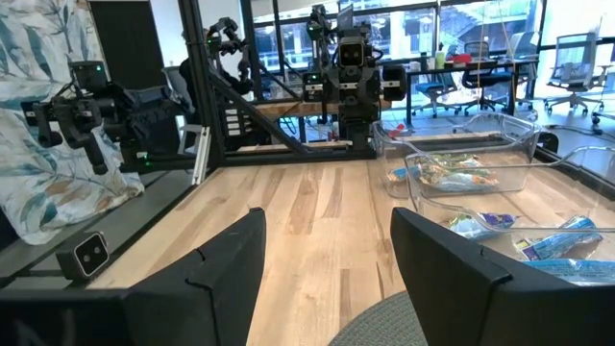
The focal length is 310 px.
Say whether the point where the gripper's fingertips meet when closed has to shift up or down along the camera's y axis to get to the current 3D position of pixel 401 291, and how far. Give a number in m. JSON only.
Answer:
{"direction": "down", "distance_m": 0.109}

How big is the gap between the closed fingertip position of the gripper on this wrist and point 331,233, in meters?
0.36

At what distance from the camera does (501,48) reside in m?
3.94

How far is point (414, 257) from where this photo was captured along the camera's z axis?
88 millimetres

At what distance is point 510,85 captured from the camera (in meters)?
4.00

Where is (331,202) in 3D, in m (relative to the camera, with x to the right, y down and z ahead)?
(0.044, 0.053, 0.557)

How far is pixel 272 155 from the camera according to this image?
79.7cm

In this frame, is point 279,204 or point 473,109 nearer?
point 279,204

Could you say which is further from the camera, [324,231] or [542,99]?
[542,99]

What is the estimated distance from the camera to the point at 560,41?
3.77 m

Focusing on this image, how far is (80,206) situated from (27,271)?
2.381 feet

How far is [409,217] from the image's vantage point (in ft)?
0.31

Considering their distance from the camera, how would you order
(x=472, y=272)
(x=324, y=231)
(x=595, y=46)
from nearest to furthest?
(x=472, y=272) < (x=324, y=231) < (x=595, y=46)

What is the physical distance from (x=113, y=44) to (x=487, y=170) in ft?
11.21

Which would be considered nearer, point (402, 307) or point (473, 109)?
point (402, 307)

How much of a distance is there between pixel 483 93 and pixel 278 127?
419.9cm

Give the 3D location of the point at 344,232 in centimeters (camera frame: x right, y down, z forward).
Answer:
(5.6, 8.7, 45.9)

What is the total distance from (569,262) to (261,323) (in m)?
0.31

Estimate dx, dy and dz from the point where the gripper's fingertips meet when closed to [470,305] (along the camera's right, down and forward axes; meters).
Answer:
(0.024, 0.009, -0.044)

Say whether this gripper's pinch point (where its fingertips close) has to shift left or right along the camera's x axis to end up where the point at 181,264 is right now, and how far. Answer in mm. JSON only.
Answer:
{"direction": "left", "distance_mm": 37}

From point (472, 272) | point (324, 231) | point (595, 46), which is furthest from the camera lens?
point (595, 46)

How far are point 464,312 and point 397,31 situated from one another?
450.5 cm

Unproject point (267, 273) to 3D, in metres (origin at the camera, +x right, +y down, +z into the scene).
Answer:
(-0.047, 0.125, 0.386)

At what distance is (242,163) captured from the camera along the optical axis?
2.633 feet

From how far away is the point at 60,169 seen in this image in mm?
2592

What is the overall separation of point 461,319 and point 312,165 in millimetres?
682

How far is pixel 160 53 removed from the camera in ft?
10.33
